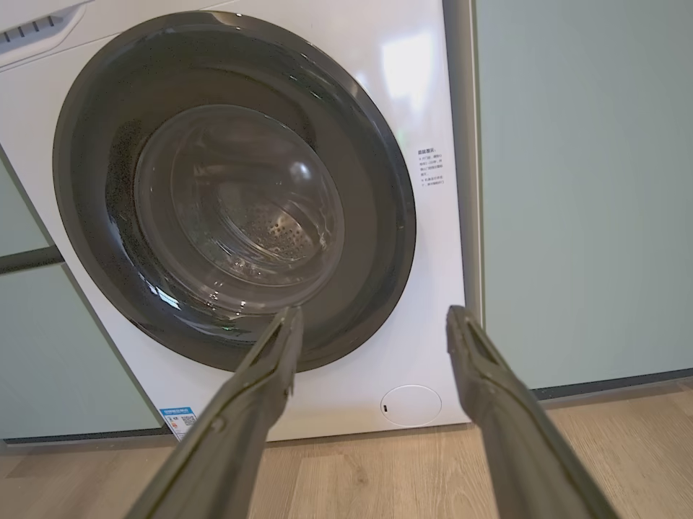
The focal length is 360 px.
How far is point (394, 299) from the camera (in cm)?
51.0
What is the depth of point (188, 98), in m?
0.439
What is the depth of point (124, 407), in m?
0.706
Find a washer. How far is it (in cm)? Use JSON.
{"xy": [226, 130], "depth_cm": 47.1}
